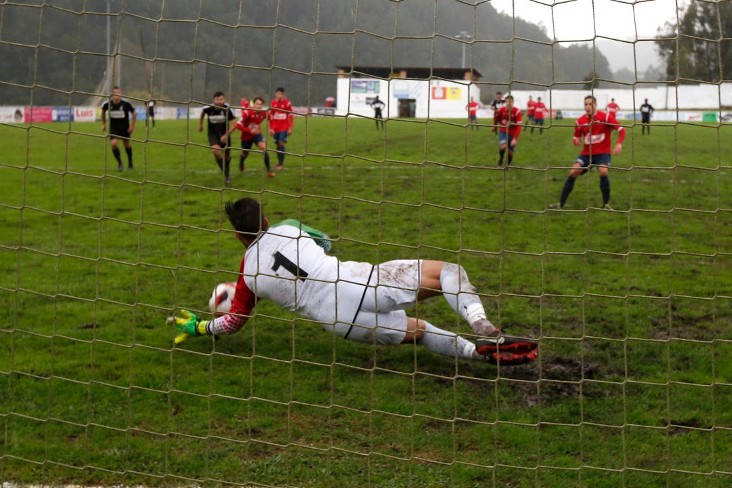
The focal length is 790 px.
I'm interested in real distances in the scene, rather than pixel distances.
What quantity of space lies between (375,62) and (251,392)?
2392mm

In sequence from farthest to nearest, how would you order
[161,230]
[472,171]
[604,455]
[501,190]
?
[472,171]
[501,190]
[161,230]
[604,455]

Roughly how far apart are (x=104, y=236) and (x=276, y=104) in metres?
6.60

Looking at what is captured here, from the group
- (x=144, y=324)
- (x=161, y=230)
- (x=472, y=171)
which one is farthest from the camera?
(x=472, y=171)

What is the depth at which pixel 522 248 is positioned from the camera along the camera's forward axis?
839cm

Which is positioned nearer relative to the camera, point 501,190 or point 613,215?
point 613,215

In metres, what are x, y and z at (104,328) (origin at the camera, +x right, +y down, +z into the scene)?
(-1.80, 0.58, 5.45)

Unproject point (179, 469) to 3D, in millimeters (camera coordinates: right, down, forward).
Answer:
(-832, 1008, 3535)

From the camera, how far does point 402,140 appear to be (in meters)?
14.9

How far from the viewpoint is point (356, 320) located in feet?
14.8

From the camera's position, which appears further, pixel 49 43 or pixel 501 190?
pixel 501 190

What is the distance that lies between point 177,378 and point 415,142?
952 cm

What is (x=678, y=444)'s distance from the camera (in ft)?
12.3

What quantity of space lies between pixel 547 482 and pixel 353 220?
658 centimetres

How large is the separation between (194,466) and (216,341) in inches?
65.5

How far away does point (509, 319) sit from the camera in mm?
5664

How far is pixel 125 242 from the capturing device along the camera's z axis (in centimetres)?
856

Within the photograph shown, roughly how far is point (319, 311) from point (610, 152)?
7100mm

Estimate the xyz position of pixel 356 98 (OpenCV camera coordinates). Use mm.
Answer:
(-168, -2670, 14523)

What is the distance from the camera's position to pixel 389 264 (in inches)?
179

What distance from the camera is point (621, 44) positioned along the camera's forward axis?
11.1ft

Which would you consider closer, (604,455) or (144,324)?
(604,455)

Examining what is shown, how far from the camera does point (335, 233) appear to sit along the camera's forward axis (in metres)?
9.04
